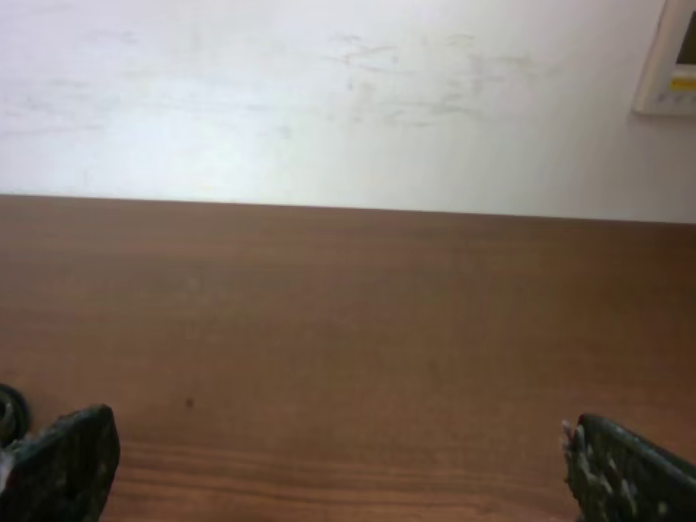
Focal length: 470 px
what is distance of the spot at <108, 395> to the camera about 32.8 cm
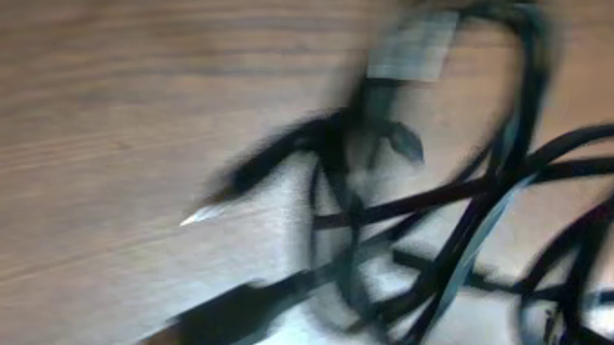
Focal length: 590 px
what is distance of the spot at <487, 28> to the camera about 38.5 cm
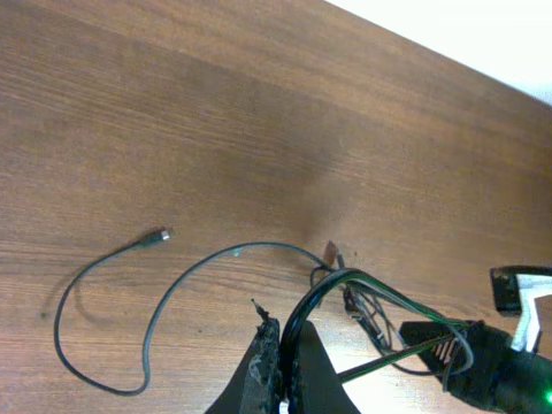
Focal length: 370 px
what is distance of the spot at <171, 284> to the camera about 42.8 cm
